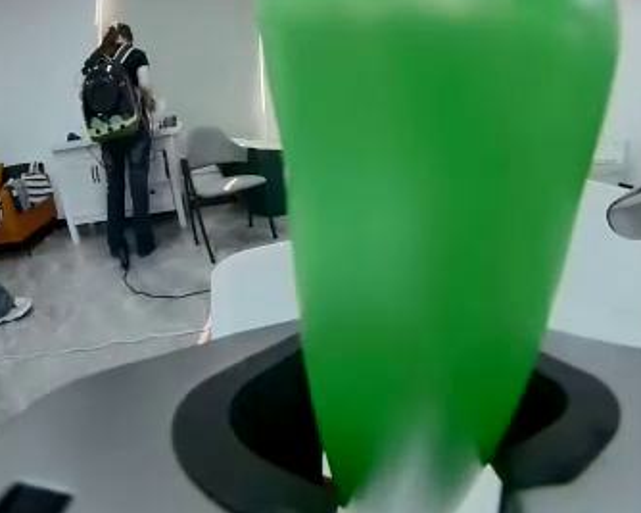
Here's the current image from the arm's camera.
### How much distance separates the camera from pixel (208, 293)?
Roughly 4.9 ft.

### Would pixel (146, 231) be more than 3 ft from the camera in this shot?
Yes.

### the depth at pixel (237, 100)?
Roughly 8.3 ft.

